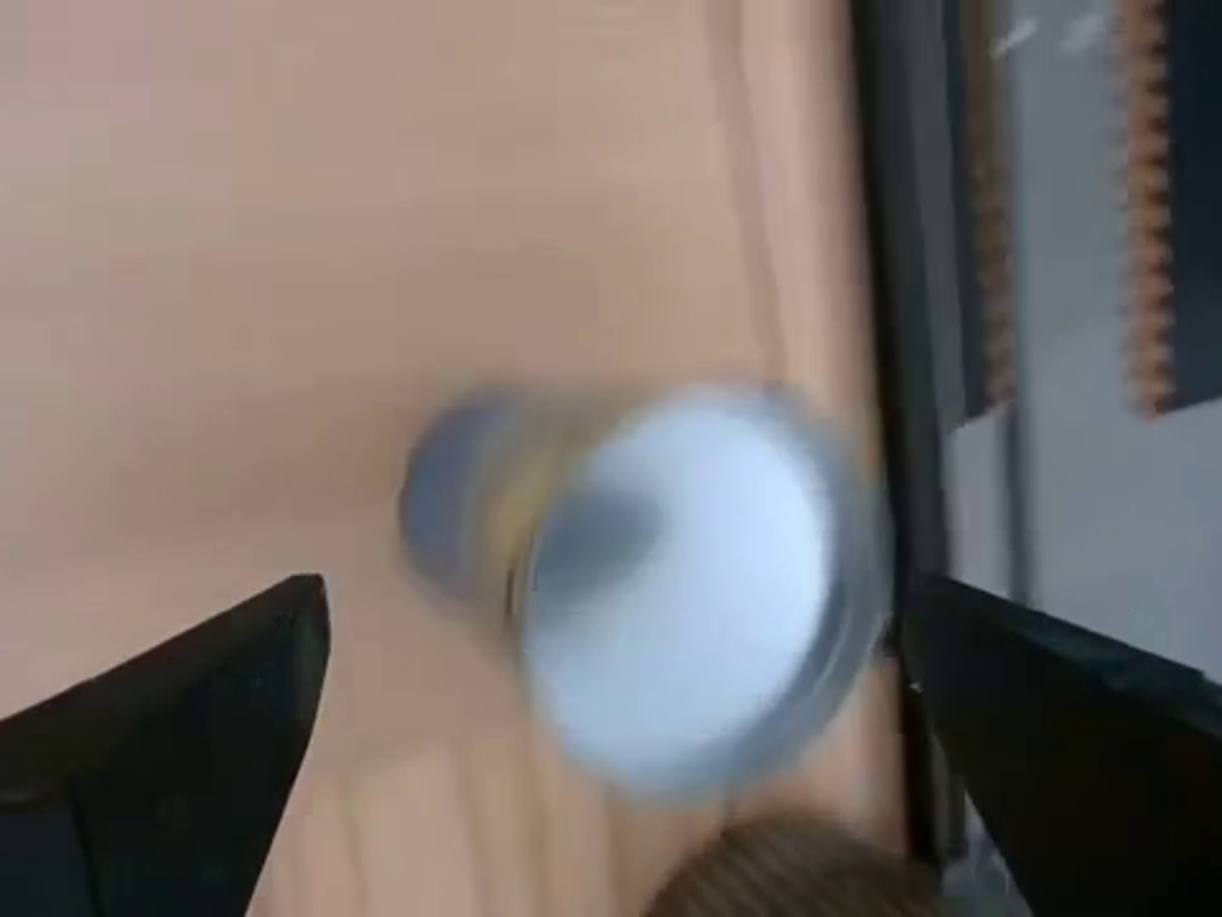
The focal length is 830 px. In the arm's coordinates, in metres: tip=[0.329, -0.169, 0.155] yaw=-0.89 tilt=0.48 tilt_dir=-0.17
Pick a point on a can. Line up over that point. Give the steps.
Can: pixel (650, 531)
Going straight down, the gripper lands at: (536, 562)
Gap right in the image ≈ 0.022 m
Gap up in the image ≈ 0.004 m
Image right, in the arm's axes = (cos(yaw), sin(yaw)) = (cos(-0.89), sin(-0.89)) = (0.629, -0.777)
Image up, in the arm's axes = (-sin(yaw), cos(yaw)) = (0.777, 0.629)
Move = gap right × image right + gap up × image up = 0.022 × (0.629, -0.777) + 0.004 × (0.777, 0.629) = (0.017, -0.015) m
Target = tip + move = (0.329, -0.169) + (0.017, -0.015) = (0.346, -0.184) m
Length of the move = √(0.017² + (-0.015)²) = 0.023 m
Lined up to begin with (within 0.02 m)? 0.023 ≥ 0.02, so no
